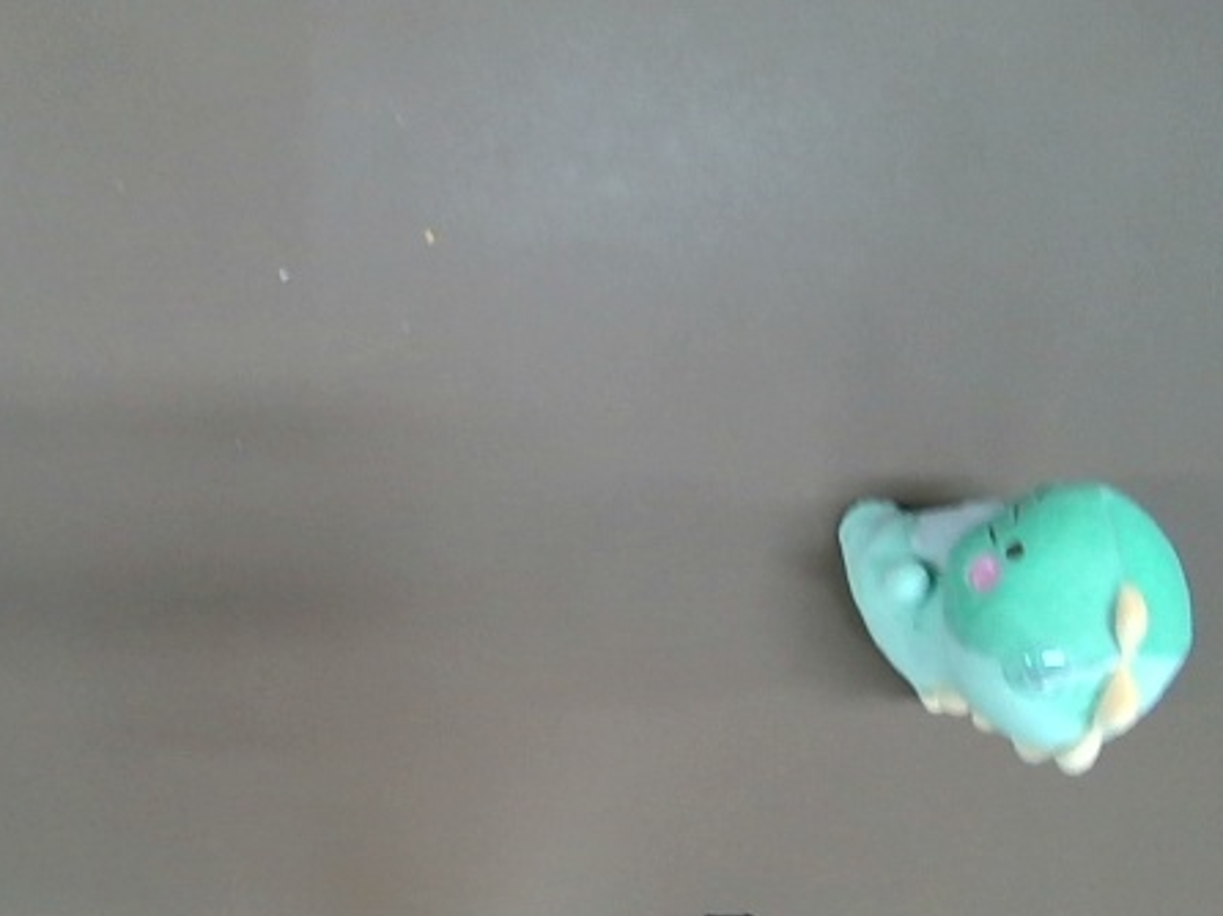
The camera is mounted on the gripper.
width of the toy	15.7 centimetres
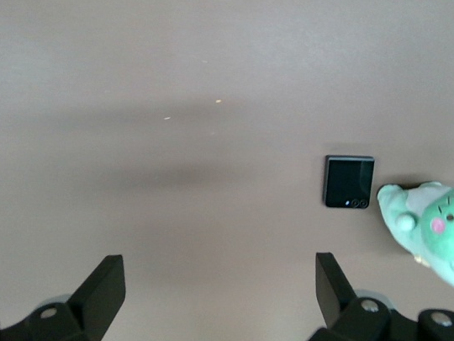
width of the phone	7.2 centimetres
